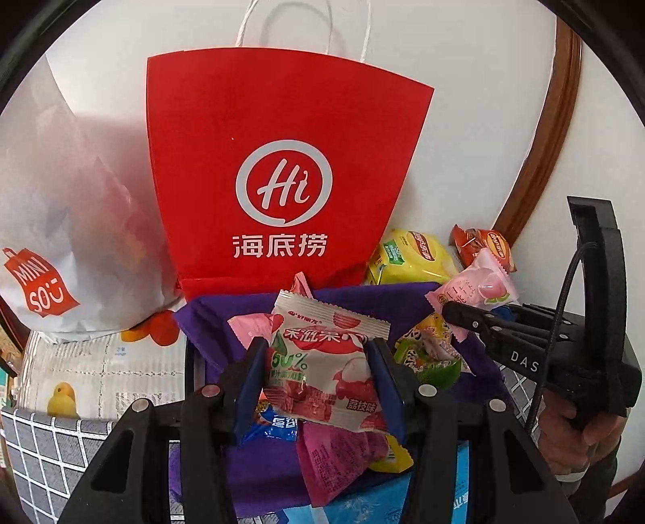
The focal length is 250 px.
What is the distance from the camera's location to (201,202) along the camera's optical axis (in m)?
0.188

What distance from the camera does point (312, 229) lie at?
23.9 centimetres

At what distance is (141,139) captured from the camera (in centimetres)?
19.5

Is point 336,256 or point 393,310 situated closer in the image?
point 336,256

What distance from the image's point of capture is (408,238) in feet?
1.237

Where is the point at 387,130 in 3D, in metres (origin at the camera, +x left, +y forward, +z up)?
(-0.059, 0.176, 0.126)

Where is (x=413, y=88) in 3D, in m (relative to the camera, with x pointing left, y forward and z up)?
(-0.078, 0.147, 0.157)

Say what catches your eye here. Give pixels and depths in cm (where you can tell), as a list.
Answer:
- white Miniso bag (61,226)
- lychee snack packet (323,363): 9.7 cm
- red paper bag (278,169): 18.8 cm

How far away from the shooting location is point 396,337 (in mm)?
290

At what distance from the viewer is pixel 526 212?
43.9 cm

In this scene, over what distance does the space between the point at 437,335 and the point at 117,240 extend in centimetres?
34.6

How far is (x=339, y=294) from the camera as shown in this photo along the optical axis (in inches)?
11.36

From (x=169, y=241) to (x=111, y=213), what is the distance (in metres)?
0.069

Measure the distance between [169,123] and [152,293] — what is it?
0.608 ft

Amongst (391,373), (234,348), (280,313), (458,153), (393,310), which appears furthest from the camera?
(458,153)

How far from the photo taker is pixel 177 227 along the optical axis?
19.7 centimetres

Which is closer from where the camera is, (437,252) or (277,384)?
(277,384)

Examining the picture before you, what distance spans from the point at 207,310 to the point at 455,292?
9.42 inches
